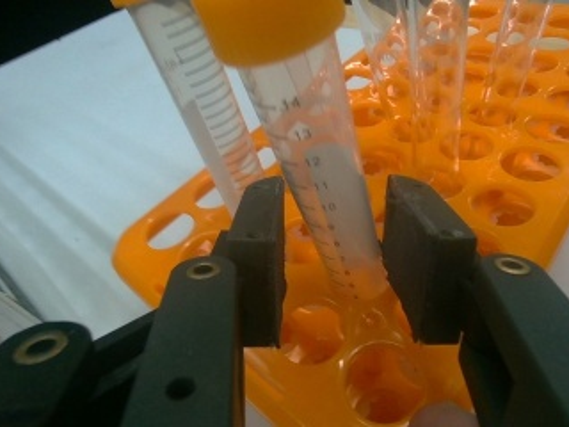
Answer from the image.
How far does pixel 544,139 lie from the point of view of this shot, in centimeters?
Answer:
13.3 cm
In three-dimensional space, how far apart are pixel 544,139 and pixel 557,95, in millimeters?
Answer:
31 mm
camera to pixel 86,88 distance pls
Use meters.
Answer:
0.375 m
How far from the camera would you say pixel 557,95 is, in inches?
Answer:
5.9 in
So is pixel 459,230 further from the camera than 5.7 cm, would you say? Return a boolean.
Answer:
true
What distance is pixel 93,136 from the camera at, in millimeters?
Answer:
307 mm
